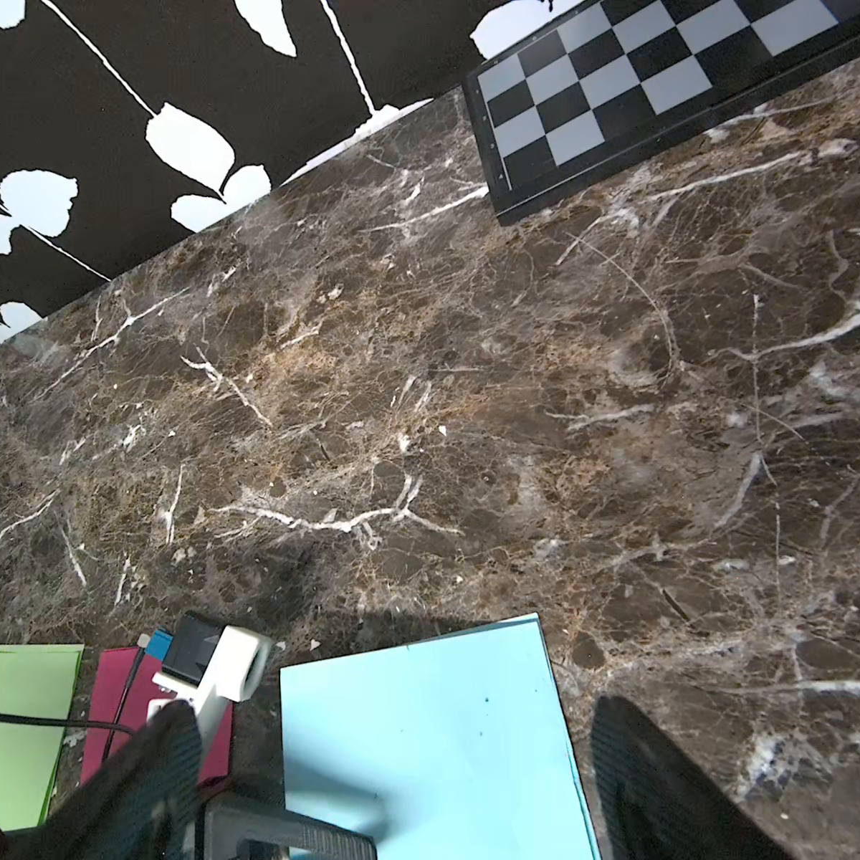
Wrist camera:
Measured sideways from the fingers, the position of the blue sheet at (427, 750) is 21 mm to the right.
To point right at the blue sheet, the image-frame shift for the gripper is down.
